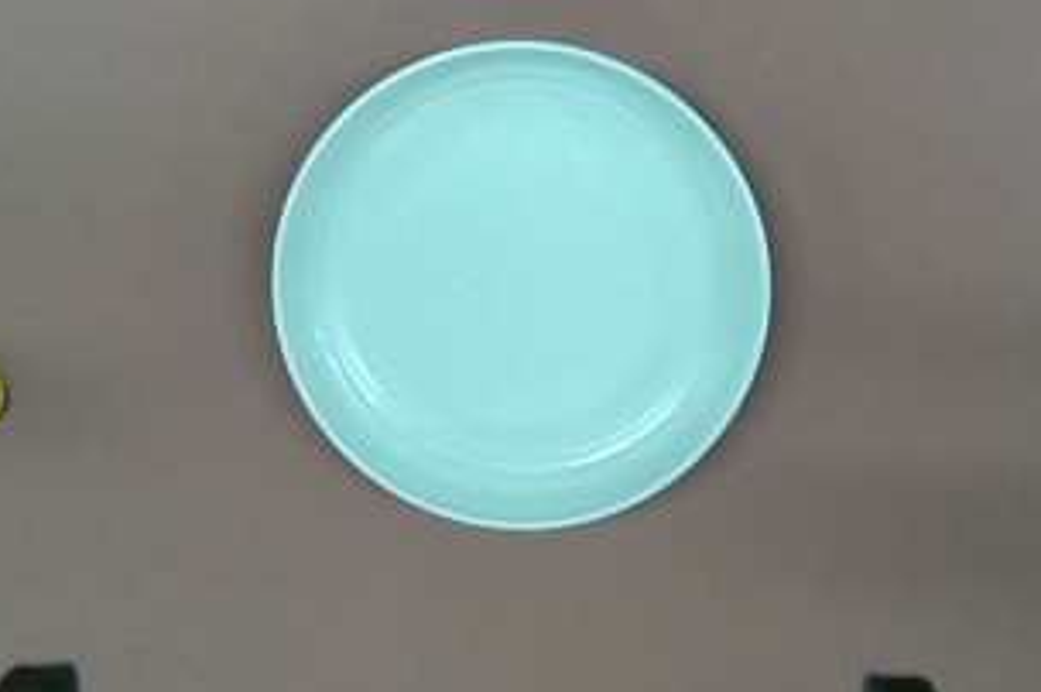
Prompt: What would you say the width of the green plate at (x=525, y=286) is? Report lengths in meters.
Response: 0.200 m

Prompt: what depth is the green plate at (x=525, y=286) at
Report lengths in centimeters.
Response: 55.0 cm

